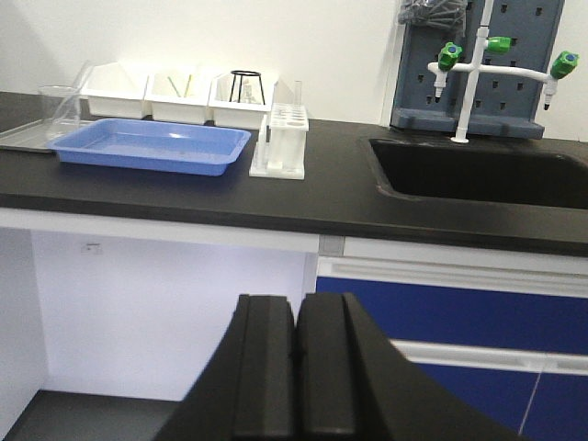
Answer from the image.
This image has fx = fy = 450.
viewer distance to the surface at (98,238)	1.11 m
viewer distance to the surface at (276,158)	0.84 m
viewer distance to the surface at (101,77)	1.20 m
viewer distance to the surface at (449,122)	1.24 m
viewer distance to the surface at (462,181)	1.19 m
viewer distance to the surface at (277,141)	0.83 m
